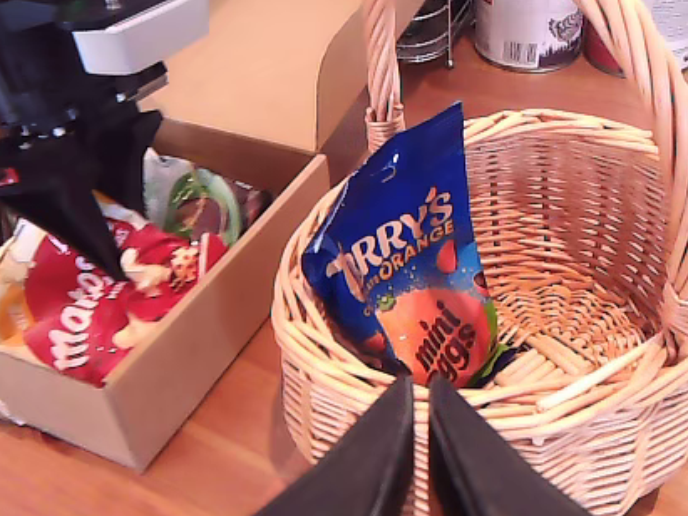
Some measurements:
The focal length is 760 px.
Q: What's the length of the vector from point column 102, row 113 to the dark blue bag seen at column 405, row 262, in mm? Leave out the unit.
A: 170
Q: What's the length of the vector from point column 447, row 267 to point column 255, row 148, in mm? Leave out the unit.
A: 179
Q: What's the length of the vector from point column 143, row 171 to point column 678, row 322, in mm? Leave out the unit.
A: 294
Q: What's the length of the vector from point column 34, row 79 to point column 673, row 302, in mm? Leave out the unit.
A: 285
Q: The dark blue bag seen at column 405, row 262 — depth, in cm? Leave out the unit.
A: 34.5
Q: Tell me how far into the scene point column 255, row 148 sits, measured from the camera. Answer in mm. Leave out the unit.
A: 486
